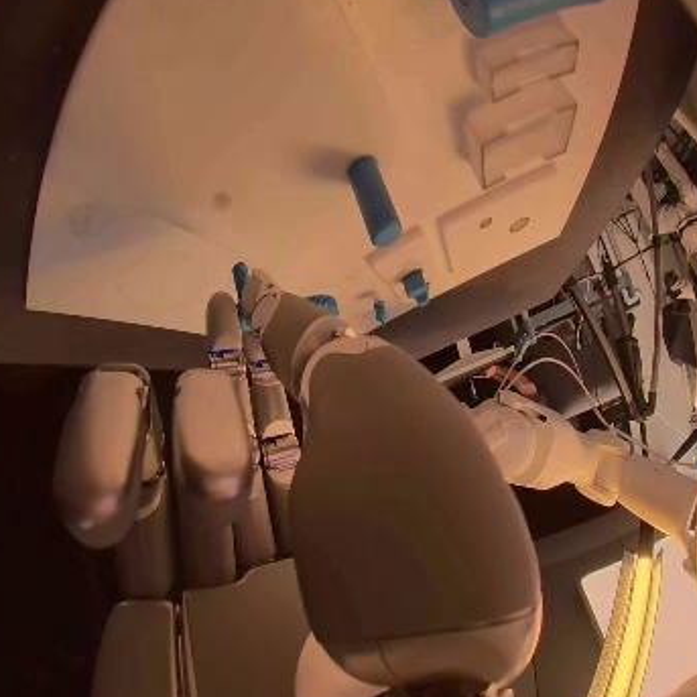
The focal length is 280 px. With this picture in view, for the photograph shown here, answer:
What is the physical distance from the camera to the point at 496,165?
0.147 m

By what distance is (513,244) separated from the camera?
0.940 feet

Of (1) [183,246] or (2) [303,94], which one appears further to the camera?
(1) [183,246]

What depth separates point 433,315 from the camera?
0.454 meters

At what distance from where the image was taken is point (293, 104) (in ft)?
0.344

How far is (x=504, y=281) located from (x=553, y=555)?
2831mm

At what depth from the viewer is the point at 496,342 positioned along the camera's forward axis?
161.0 centimetres

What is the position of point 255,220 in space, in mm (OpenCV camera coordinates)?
(-54, -62, 152)

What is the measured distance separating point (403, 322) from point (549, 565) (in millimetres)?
2794

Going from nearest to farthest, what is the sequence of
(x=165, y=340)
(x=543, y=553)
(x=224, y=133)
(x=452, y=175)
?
1. (x=224, y=133)
2. (x=452, y=175)
3. (x=165, y=340)
4. (x=543, y=553)

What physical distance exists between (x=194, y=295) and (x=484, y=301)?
18.41 inches

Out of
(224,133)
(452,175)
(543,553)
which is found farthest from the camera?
(543,553)

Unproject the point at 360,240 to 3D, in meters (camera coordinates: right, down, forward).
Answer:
(0.010, -0.068, 0.213)

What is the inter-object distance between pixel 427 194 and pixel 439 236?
0.058 m

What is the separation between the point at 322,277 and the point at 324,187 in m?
0.094

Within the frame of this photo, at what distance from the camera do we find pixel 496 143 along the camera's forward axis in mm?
131

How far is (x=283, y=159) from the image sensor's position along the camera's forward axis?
4.96 inches

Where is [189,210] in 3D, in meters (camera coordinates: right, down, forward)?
(-0.081, -0.061, 0.124)

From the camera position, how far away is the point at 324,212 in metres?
0.168

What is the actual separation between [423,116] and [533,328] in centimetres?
138.9

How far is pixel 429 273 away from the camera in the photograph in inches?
11.41

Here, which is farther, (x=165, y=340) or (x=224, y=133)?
(x=165, y=340)
